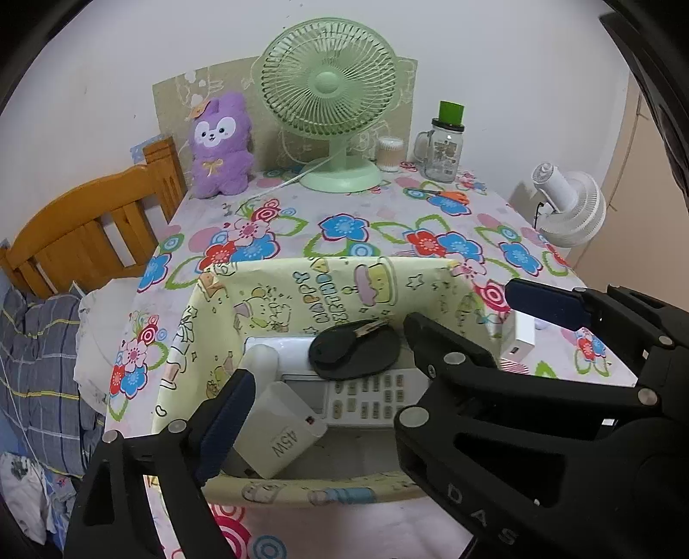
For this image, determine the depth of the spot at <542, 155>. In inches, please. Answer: about 24.8 inches
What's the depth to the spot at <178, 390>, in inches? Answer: about 4.9 inches
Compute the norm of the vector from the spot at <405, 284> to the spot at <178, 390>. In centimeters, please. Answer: about 17.3 centimeters
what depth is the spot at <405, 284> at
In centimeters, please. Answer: about 19.9 centimeters
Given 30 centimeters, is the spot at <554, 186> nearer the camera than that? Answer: nope
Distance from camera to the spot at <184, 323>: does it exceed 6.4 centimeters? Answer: yep
